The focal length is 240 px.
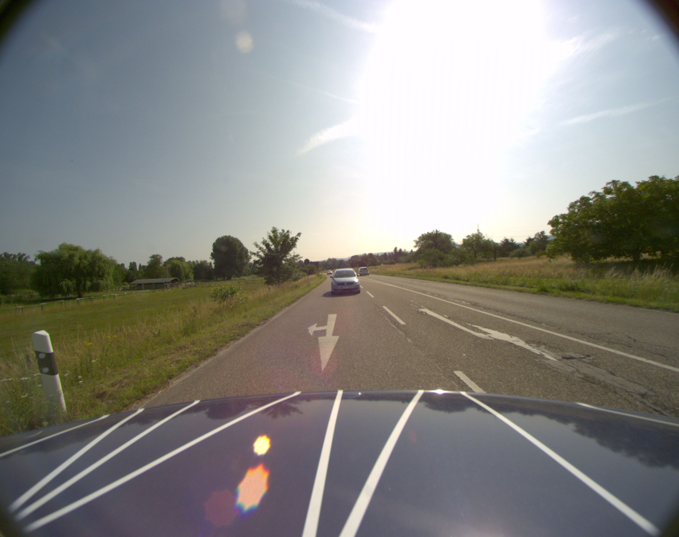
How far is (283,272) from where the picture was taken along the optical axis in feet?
81.4

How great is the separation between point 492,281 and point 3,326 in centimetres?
4498

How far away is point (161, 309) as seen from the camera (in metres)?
29.0

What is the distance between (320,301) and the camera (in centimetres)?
1282

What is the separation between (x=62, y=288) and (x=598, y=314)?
282ft

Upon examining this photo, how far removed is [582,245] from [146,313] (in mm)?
43706

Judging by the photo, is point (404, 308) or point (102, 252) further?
point (102, 252)

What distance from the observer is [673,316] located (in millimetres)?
5987

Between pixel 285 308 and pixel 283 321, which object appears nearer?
pixel 283 321

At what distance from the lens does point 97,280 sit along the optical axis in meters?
60.0

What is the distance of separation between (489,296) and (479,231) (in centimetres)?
6374

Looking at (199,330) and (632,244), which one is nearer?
(199,330)

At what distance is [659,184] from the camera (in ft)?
65.0

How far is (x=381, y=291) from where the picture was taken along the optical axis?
52.2 feet

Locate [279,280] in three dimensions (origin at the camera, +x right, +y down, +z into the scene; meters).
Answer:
(-6.40, 0.96, 25.00)

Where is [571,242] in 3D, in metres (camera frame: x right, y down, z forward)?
(21.62, -2.66, 22.33)

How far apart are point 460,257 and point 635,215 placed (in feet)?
88.3

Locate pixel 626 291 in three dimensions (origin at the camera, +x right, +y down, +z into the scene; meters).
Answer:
(11.21, 0.78, 9.37)

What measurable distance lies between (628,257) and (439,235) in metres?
43.8

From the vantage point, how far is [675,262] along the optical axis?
59.2 ft

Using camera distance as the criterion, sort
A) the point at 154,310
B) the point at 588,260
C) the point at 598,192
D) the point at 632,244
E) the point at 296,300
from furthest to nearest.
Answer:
1. the point at 154,310
2. the point at 598,192
3. the point at 588,260
4. the point at 632,244
5. the point at 296,300

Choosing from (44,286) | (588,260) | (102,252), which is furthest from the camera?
(102,252)

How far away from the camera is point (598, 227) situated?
20.1m
